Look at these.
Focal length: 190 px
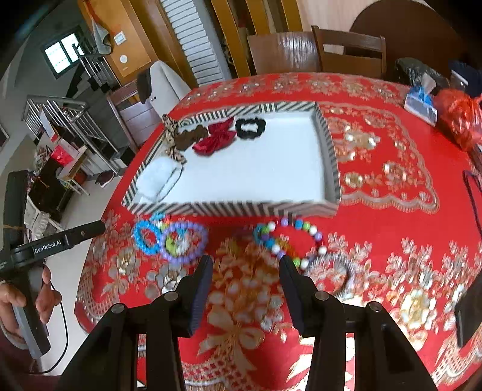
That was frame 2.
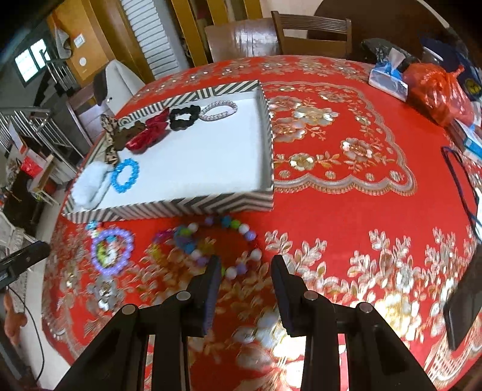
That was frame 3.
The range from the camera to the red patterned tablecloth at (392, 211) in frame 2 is 187 millimeters.
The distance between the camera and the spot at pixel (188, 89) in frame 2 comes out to 800 millimeters.
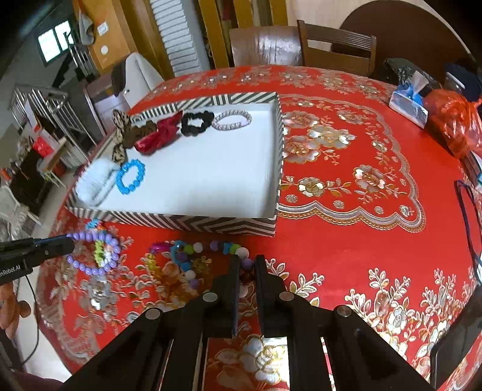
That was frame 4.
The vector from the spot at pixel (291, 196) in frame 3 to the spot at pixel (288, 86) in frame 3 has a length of 262 millimeters.
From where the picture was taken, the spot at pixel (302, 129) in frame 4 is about 246 millimeters away.
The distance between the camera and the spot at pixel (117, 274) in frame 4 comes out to 170 millimeters.
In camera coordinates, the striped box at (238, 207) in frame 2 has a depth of 216 millimeters.
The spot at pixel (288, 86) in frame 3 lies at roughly 294 millimeters from the camera.
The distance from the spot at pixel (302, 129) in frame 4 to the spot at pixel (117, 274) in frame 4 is 314 millimeters.
